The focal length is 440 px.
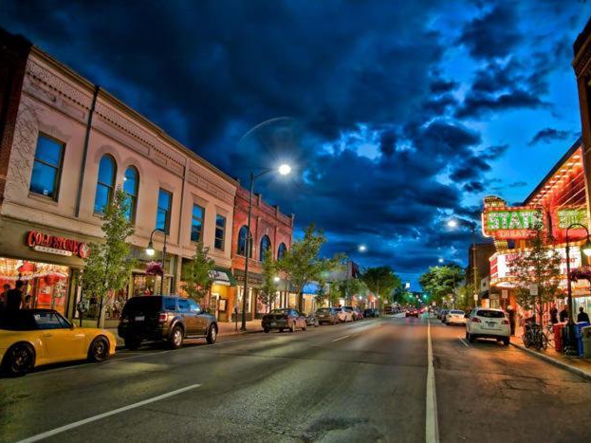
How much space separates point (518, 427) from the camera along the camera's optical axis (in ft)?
20.6

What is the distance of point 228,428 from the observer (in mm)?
5814

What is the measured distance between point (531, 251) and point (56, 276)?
21.7 metres

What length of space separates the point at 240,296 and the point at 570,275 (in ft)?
81.4

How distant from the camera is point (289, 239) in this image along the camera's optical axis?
46838 mm

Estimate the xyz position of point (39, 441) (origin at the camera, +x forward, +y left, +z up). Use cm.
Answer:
(516, 296, -255)

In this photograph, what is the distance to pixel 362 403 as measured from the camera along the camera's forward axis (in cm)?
746

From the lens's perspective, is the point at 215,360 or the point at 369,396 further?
the point at 215,360

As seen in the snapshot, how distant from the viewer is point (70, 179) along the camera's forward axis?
19.5 meters

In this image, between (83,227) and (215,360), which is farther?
(83,227)

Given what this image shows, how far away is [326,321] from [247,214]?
12.1 metres

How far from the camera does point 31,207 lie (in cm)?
1757

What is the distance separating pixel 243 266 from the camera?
36106 mm

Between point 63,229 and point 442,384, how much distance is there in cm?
1644

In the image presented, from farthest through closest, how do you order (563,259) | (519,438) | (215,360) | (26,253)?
(563,259), (26,253), (215,360), (519,438)

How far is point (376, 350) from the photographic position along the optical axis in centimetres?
1615

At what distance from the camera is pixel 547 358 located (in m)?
15.1

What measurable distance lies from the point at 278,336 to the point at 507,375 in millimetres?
13268

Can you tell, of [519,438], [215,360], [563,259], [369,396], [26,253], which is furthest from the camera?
[563,259]

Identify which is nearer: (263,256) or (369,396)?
(369,396)

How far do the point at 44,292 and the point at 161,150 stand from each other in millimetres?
10616

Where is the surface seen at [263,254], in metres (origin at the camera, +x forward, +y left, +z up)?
(40.86, 2.99, -3.08)

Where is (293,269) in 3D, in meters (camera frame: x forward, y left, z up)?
(39.17, 0.17, -4.31)
